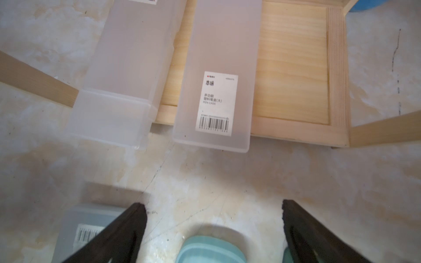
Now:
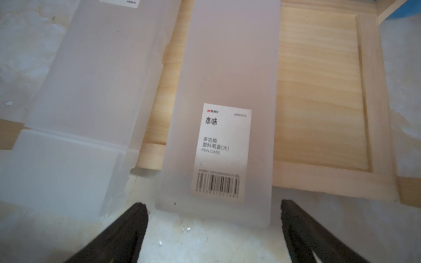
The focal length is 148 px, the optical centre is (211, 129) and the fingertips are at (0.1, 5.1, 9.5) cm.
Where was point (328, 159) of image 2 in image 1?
[298, 116]
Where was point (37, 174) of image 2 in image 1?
[92, 118]
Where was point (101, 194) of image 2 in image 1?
[135, 132]
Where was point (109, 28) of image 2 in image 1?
[135, 20]
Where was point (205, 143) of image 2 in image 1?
[206, 97]
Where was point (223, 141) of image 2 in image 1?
[217, 96]
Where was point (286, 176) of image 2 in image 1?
[265, 128]
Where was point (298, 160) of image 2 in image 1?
[275, 117]
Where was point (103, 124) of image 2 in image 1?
[134, 86]
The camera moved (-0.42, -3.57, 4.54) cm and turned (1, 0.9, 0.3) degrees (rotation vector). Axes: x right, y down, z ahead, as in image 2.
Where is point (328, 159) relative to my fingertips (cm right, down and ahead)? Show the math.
Match in image 1: (298, 116)
Lens distortion: small, but non-square pixels can throw off triangulation
Depth ~ 12.8 cm
Right of the camera ~ 10.2 cm
Down from the camera ~ 2.4 cm
From the fingertips = (right, down, depth) - fingertips = (10.2, 2.4, 12.8) - (0.1, 5.1, 9.5) = (10.1, -2.7, 3.3) cm
Would the fingertips close on that exact spot? no
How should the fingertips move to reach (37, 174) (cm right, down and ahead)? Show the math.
Match in image 1: (92, 118)
Lens distortion: small
Corrected for the turn = (92, 118) rotated by (-1, -0.9, -0.3) degrees = (88, 121)
Parallax in y = 121 - 174 = -53 px
Pixels from centre = 121 - 129 = -8 px
Depth = (focal length * move down - pixels from centre * move ahead) / parallax = (148 * (-3.57) - (-8) * 4.54) / (-53) = (-528.36 - (-36.32)) / (-53) = -492.04 / (-53) = 9.3 cm
Right of the camera ~ -11.0 cm
Down from the camera ~ 2.6 cm
From the fingertips = (right, down, depth) - fingertips = (-11.0, 2.6, 9.3) - (0.1, 5.1, 9.5) = (-11.1, -2.5, -0.2) cm
Would the fingertips close on that exact spot? no
